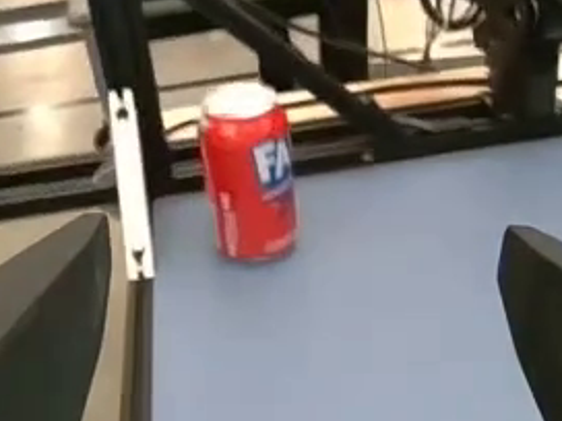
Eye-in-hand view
Find the true width of the red can.
63 millimetres.
Give me a length estimate for the red can.
134 millimetres.
Please report the distance between the lens and the red can.
461 millimetres.
